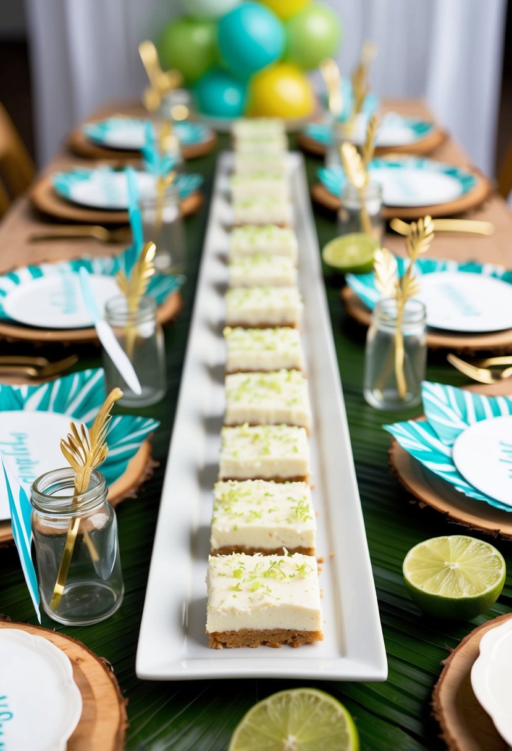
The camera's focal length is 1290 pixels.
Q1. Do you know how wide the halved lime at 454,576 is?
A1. roughly 5.2 cm

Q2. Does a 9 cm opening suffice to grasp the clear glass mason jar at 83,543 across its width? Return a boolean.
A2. true

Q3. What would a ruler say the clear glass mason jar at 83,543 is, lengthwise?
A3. roughly 9.7 cm

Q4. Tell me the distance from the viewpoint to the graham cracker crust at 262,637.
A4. roughly 77.2 cm

